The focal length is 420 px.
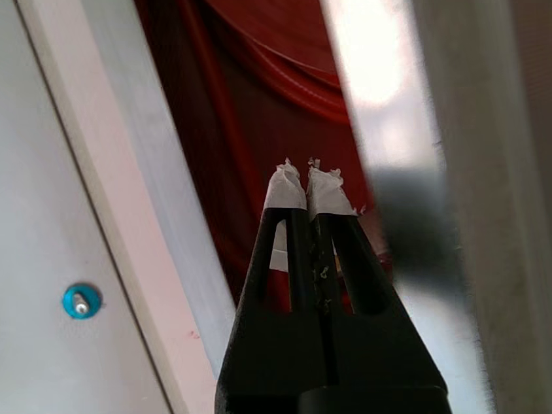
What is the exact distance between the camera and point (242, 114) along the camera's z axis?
473 millimetres

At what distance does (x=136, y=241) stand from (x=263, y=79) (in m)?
0.254

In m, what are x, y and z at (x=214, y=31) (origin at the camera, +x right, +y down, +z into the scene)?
(-0.061, -0.174, 0.417)

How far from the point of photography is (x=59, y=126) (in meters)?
0.531

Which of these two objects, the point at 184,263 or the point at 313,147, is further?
the point at 313,147

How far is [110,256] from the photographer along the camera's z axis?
566 mm

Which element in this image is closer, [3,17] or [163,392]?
[3,17]

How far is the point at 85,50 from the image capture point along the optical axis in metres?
0.486

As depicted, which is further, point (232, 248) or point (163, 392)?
point (163, 392)

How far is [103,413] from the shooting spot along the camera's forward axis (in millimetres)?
594

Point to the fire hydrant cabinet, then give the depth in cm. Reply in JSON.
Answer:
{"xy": [241, 112], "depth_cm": 47.2}

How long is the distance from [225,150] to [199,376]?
313 mm

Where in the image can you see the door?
[502, 177]

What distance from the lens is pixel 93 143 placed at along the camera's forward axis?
0.509m

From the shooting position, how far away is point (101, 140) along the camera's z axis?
0.508 metres

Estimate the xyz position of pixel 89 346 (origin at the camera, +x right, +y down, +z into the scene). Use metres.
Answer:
(-0.254, 0.190, 0.580)

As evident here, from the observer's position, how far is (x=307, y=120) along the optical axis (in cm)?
49.0

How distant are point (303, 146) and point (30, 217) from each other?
36.2 cm

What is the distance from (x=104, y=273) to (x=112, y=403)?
0.618ft
